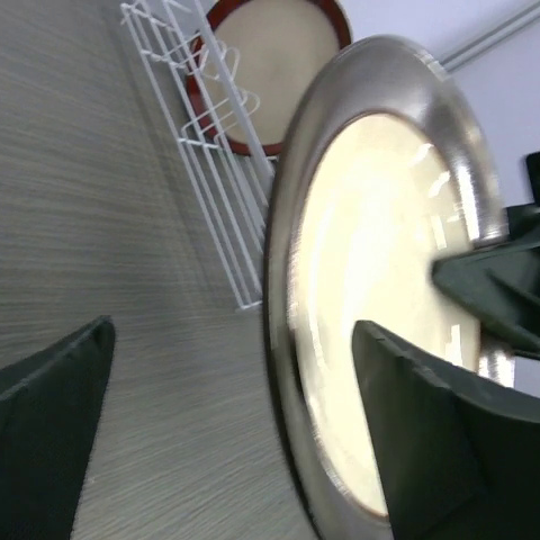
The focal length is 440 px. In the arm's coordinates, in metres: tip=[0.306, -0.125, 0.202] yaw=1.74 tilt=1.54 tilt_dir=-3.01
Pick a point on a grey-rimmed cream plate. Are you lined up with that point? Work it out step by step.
Grey-rimmed cream plate: at (384, 75)
Where the gripper would land if it went straight down: (236, 326)
Offset right in the image ≈ 0.013 m
Offset up in the image ≈ 0.093 m
Image right, in the arm's axes = (cos(yaw), sin(yaw)) = (cos(1.74), sin(1.74)) = (-0.168, 0.986)
Image up, in the arm's axes = (-sin(yaw), cos(yaw)) = (-0.986, -0.168)
Move = offset right · image right + offset up · image up = 0.013 · (-0.168, 0.986) + 0.093 · (-0.986, -0.168) = (-0.094, -0.003) m
New position = tip + move = (0.306, -0.125) + (-0.094, -0.003) = (0.212, -0.128) m
Length of the move = √((-0.094)² + (-0.003)²) = 0.094 m
Lined up (within 0.02 m)? 0.094 ≥ 0.02, so no
